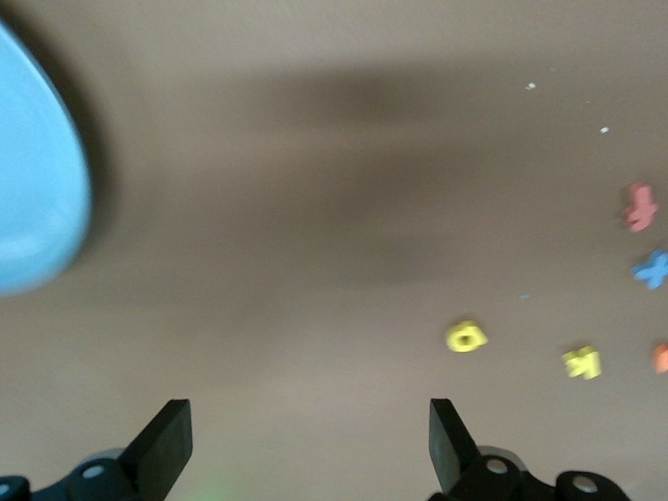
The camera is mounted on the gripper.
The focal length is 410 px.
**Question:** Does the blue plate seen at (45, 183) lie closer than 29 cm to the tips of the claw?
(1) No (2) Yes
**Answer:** (2)

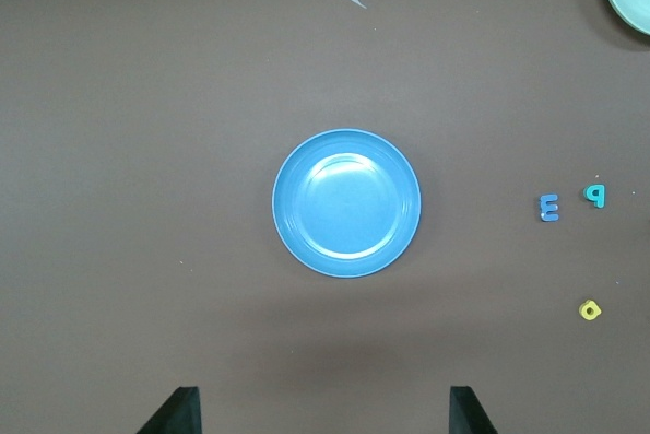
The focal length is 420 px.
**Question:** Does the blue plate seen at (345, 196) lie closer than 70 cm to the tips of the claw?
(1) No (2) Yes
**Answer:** (2)

